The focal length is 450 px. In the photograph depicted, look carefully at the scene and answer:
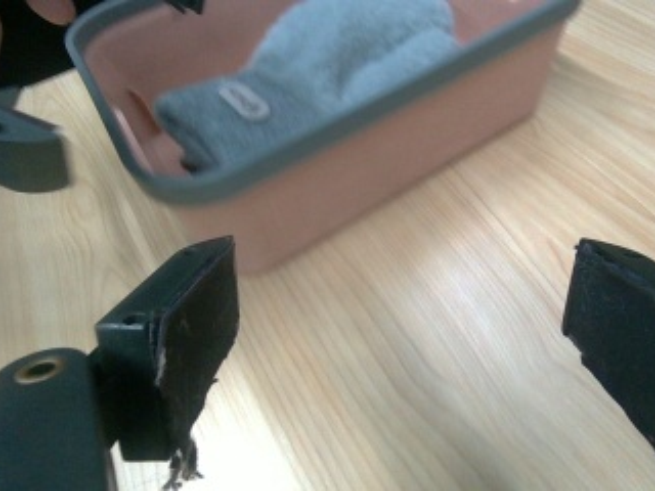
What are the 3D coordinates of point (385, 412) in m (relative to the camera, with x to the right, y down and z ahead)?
(0.027, 0.078, 0.206)

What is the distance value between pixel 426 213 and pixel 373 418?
12.3cm

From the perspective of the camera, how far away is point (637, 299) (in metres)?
0.072

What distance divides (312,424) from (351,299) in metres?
0.067

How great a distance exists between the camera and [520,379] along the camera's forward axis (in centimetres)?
20.3

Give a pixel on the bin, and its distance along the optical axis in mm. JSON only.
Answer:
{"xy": [375, 174], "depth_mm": 245}

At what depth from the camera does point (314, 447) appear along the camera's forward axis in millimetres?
202

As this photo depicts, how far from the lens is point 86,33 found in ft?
0.877

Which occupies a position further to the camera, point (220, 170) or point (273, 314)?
point (273, 314)

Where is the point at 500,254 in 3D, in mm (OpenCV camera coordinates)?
(97, 5, 242)

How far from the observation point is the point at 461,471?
0.186 metres

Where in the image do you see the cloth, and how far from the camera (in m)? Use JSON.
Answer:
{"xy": [334, 62], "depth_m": 0.278}

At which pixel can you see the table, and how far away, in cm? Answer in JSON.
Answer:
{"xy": [457, 307], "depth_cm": 22.9}

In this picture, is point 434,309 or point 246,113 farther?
point 246,113

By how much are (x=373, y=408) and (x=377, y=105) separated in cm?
14.0

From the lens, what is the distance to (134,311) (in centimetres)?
6.8

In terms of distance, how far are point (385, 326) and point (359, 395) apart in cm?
3.8

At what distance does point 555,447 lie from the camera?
0.185 meters

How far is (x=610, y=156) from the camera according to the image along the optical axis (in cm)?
26.9

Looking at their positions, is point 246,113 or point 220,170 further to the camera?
point 246,113
